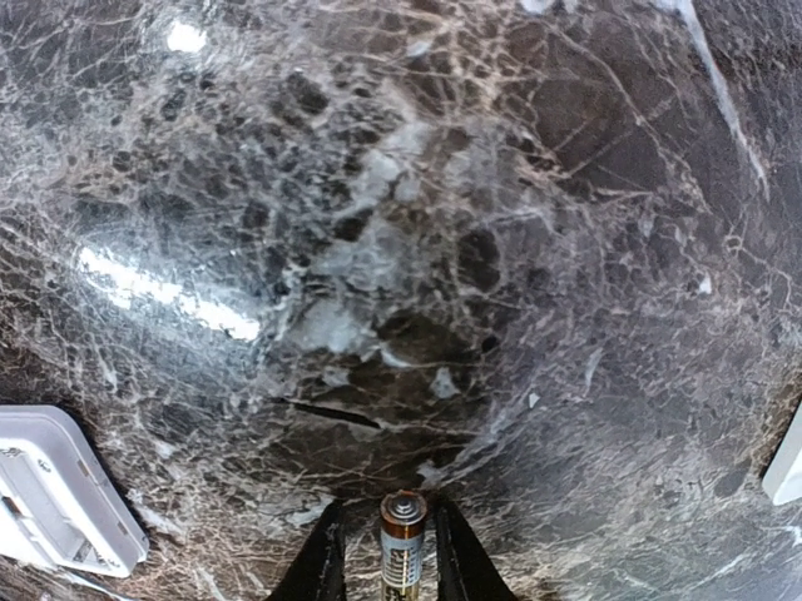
Q1. To get my fingers lined up with the battery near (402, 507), which way and how far do I move sideways?
A1. right 0.3 centimeters

